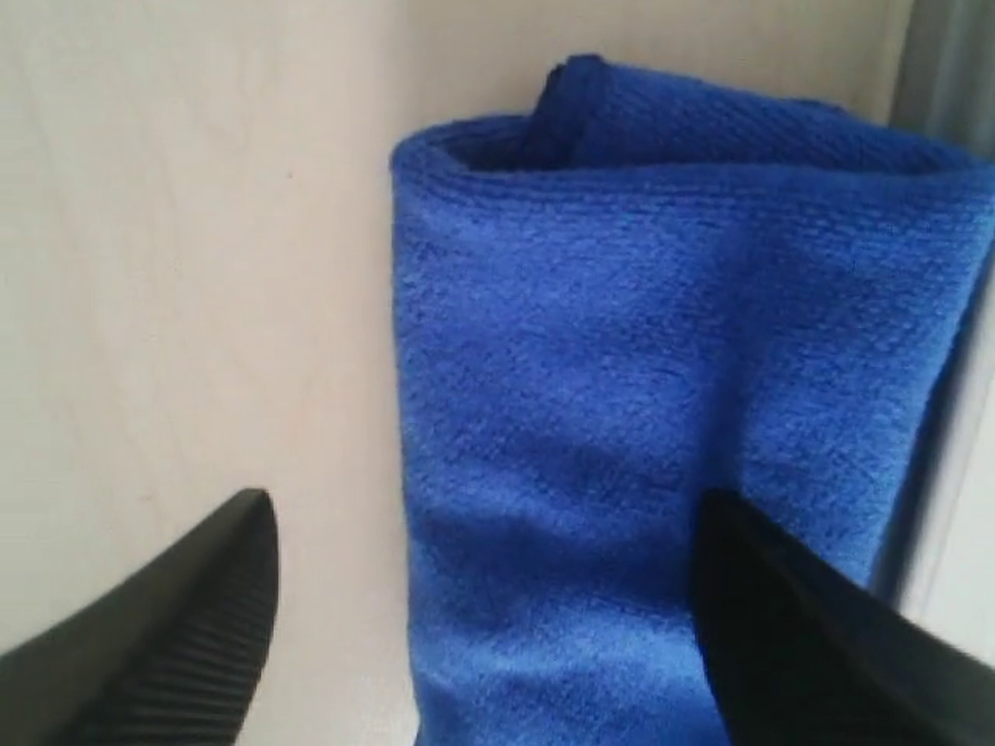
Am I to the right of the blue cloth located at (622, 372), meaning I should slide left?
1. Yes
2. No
2
